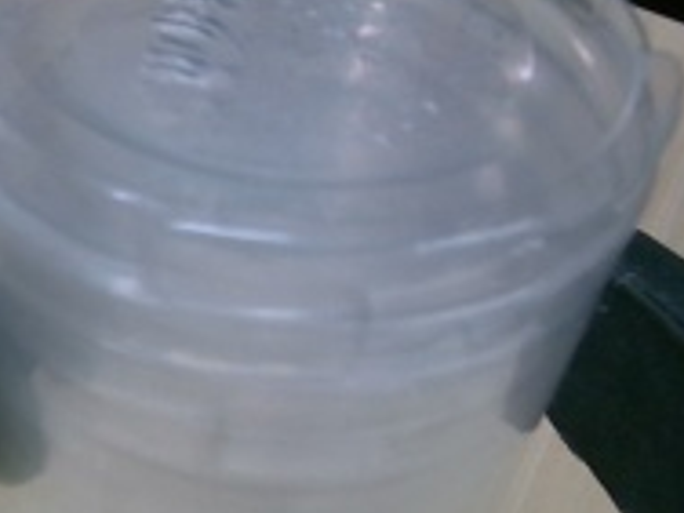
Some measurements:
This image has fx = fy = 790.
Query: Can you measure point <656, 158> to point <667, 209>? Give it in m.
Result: 0.021 m.
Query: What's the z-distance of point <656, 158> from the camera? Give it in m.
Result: 0.341 m.
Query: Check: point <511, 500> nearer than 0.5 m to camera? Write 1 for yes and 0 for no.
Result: 1
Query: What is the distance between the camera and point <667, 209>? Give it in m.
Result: 0.341 m.
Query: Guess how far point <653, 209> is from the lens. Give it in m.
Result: 0.340 m.
